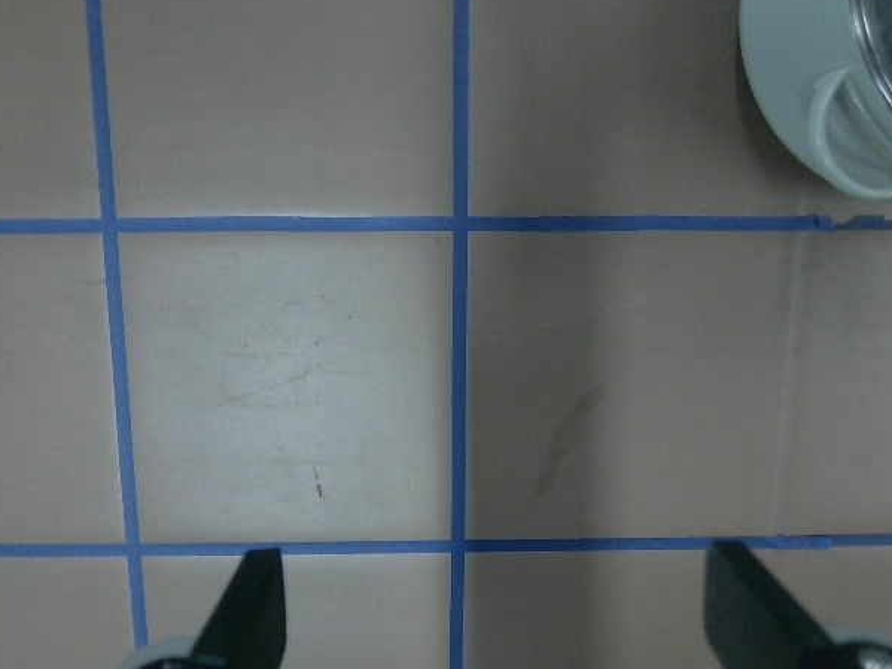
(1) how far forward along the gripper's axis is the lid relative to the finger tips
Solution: Close to 8.0 inches.
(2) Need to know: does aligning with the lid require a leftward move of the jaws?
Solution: no
